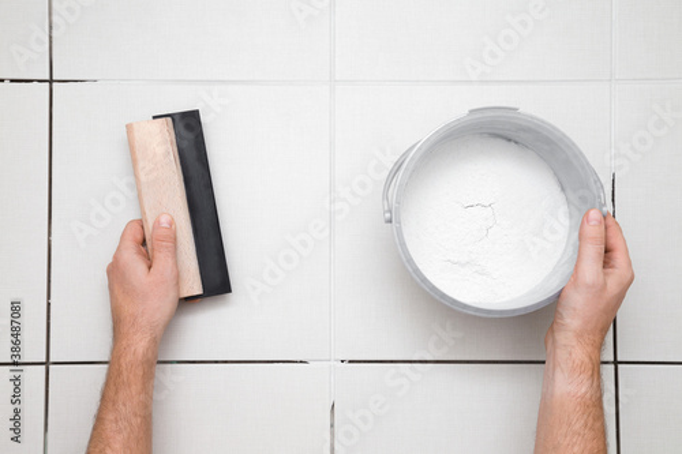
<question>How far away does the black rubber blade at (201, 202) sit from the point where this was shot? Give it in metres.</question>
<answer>About 0.674 m.</answer>
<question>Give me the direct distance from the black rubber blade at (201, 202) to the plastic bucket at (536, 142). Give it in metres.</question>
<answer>About 0.358 m.</answer>
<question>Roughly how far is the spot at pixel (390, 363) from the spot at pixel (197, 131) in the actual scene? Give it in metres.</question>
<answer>About 0.332 m.</answer>
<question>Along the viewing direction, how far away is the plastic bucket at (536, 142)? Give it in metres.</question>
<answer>About 0.629 m.</answer>
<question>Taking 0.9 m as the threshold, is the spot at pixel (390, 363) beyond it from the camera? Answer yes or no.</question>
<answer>No.</answer>
